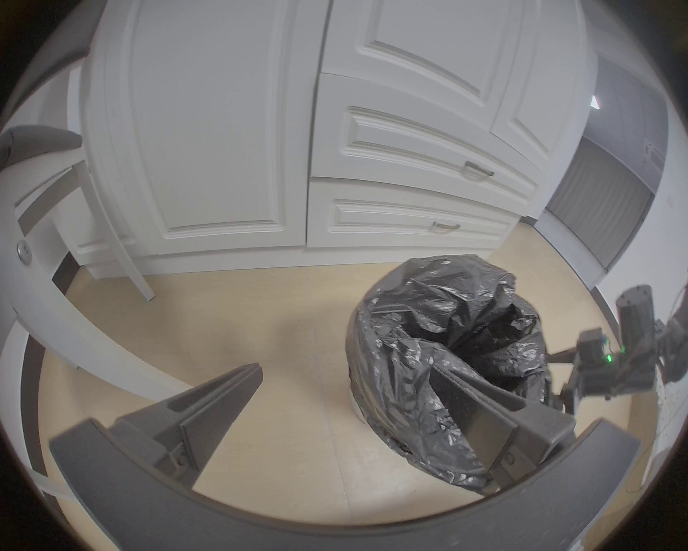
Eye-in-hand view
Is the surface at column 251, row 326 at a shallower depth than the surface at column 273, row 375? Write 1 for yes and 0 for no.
0
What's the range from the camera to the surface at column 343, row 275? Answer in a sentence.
From the lens, the surface at column 343, row 275 is about 20.9 inches away.
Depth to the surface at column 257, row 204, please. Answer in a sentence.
The image puts the surface at column 257, row 204 at a depth of 13.6 inches.
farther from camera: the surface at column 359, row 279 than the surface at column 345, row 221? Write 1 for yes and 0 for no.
1
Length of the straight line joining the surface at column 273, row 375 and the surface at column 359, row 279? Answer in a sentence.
In the real scene, the surface at column 273, row 375 and the surface at column 359, row 279 are separated by 13.1 inches, point to point.
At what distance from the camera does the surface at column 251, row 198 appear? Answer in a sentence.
The distance from the camera to the surface at column 251, row 198 is 13.1 inches.
